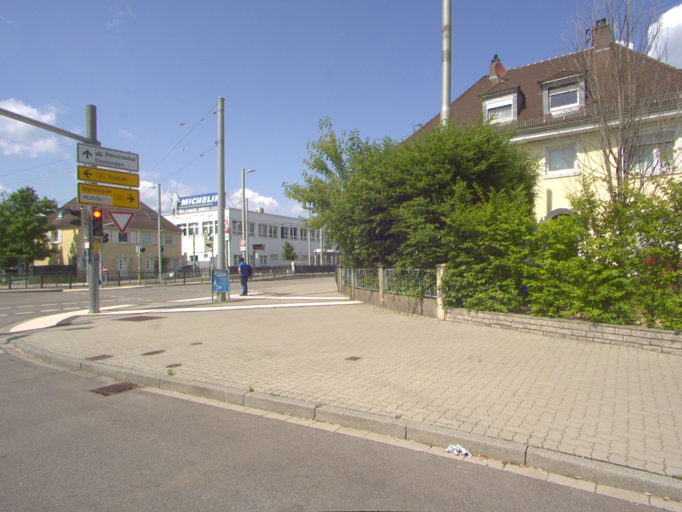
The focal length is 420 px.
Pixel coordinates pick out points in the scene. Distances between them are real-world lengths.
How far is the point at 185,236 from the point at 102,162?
199 ft

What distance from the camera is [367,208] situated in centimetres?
1184

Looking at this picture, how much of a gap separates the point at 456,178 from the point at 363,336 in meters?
4.31

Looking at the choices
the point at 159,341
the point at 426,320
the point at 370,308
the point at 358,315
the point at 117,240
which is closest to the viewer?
the point at 159,341

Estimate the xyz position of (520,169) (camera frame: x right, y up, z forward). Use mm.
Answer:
(6051, 2798, 13770)

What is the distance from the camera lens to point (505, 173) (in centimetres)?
1068

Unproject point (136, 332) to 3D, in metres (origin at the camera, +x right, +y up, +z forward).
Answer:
(-4.36, -1.57, 9.23)

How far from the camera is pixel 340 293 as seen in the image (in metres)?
18.7

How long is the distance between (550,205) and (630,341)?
1170cm

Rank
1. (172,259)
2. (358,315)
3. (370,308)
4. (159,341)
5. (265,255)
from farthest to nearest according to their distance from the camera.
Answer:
1. (265,255)
2. (172,259)
3. (370,308)
4. (358,315)
5. (159,341)

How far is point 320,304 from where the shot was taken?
14230 millimetres

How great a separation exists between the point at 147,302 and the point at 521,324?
48.7 feet

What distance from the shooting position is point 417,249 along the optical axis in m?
10.2

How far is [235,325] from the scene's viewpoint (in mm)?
9809

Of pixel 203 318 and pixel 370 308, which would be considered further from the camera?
pixel 370 308

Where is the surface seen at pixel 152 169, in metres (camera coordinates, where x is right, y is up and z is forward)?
(-6.35, 2.81, 14.65)

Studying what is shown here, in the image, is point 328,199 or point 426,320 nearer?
point 426,320

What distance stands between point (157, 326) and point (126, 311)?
436 centimetres

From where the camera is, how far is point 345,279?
57.4ft

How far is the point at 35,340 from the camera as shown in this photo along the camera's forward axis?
8619mm

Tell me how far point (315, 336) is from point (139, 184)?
980cm

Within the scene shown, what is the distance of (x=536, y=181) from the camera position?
44.8 feet

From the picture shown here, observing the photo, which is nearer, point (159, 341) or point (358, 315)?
point (159, 341)
